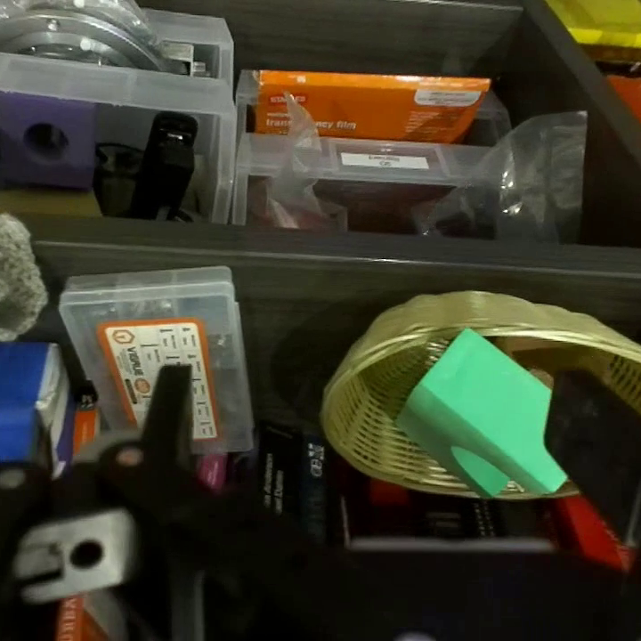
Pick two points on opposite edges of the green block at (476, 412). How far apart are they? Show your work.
Actual size ≈ 7.6 cm
Edges: (426, 373), (565, 481)
Size in the image = √((565 − 426)² + (481 − 373)²) = 176 px
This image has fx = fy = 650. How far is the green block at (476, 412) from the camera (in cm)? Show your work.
Depth = focal length × actual size ÷ size in the image = 650 × 7.6 ÷ 176 = 28.1 cm
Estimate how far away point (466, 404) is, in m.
0.30
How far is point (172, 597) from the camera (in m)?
0.10
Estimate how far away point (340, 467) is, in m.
0.51
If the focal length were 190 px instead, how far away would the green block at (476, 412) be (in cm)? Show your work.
Depth = focal length × actual size ÷ size in the image = 190 × 7.6 ÷ 176 = 8.2 cm
